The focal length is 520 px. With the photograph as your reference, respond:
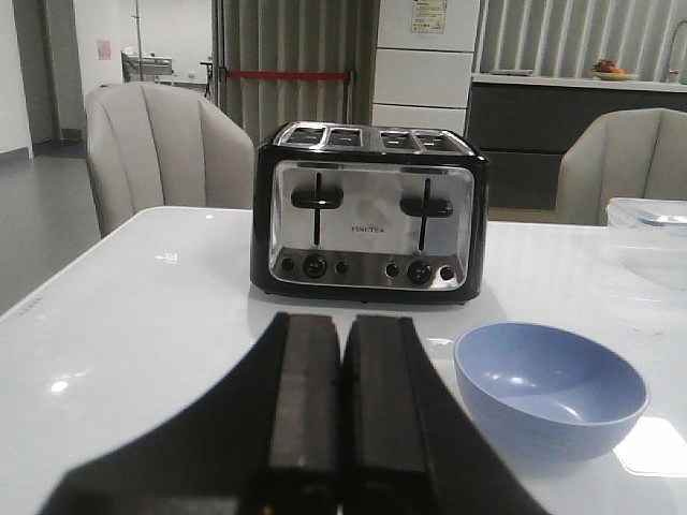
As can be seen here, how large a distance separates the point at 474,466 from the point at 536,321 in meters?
0.553

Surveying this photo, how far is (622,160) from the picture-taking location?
1643 millimetres

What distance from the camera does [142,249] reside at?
740 mm

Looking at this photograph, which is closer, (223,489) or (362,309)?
(223,489)

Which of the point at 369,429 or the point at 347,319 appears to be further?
the point at 347,319

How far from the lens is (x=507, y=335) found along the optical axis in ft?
1.487

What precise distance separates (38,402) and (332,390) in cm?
41.7

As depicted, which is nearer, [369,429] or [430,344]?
[369,429]

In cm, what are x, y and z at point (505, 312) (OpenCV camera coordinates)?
(18.3, 9.0, 60.3)

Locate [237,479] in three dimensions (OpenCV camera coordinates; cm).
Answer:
(-1.3, 3.0, 6.5)

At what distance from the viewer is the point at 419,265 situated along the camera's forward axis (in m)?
0.578

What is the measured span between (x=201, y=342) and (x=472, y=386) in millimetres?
267

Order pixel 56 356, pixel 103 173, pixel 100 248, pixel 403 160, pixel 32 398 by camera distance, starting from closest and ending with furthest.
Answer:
1. pixel 32 398
2. pixel 56 356
3. pixel 403 160
4. pixel 100 248
5. pixel 103 173

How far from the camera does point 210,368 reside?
46.8cm

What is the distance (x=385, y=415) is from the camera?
82mm

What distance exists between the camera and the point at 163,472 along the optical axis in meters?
0.064

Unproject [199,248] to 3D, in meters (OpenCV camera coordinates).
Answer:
(-0.207, 0.021, 0.750)

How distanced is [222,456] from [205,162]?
5.472 feet

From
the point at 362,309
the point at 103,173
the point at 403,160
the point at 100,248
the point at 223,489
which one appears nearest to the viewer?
the point at 223,489

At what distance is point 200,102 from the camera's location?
1.637 meters

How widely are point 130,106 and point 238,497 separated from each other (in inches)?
63.53

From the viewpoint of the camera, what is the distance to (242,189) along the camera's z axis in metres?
1.683

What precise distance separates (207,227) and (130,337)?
0.343 m
